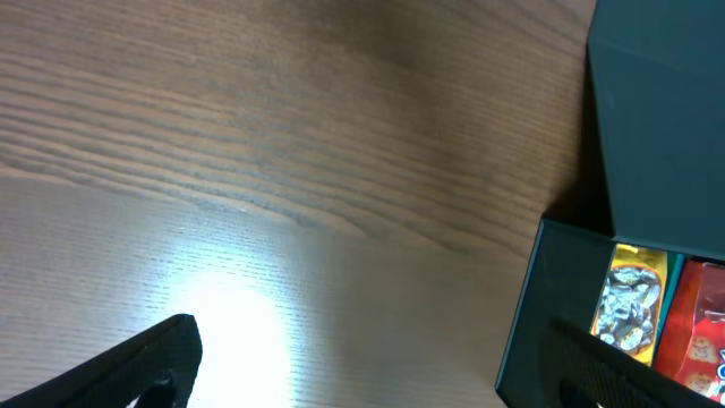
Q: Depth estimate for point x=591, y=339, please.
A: 7.7 cm
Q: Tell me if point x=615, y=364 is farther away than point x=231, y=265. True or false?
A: false
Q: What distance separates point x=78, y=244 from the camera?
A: 26.9 cm
